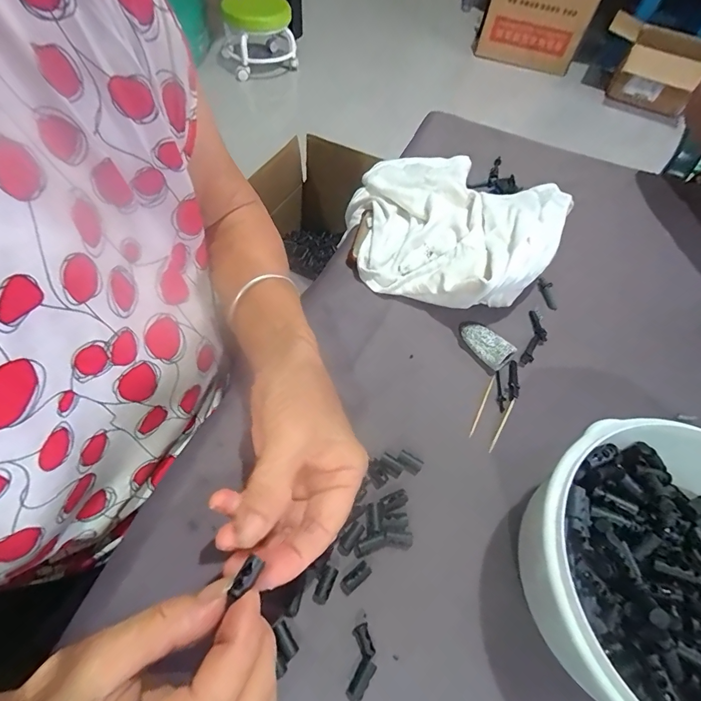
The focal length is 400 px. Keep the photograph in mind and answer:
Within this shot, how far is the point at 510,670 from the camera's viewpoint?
23.7 cm

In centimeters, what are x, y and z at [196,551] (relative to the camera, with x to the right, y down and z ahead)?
(-10.0, 13.1, 26.0)

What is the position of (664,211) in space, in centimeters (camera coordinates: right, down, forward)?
(38.1, -16.9, 48.3)

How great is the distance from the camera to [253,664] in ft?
0.54

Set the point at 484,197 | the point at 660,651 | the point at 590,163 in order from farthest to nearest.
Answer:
the point at 590,163 → the point at 484,197 → the point at 660,651

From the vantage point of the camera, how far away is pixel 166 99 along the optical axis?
22.1 cm

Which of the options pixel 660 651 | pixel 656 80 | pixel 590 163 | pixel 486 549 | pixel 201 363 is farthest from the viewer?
pixel 656 80

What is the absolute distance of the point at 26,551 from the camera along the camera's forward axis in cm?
22.5

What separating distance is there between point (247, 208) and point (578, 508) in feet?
1.03

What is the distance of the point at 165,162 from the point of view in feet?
0.77

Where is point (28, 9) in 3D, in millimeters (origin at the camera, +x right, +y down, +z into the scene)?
(-129, -137, 160)

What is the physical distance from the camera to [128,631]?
16.7 cm

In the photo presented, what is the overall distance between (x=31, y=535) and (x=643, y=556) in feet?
1.14

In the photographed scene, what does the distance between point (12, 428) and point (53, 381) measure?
0.03m

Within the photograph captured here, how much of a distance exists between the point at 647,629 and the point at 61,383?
13.28 inches

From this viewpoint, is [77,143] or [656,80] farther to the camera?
[656,80]

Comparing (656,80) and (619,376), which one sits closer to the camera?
(619,376)

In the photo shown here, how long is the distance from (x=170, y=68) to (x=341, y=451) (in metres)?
0.23

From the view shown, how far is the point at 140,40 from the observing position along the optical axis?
0.20 metres

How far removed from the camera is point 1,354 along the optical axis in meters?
0.17

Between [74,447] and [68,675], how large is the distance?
0.11 m

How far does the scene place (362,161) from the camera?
0.84 metres

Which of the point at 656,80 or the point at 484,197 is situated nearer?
the point at 484,197
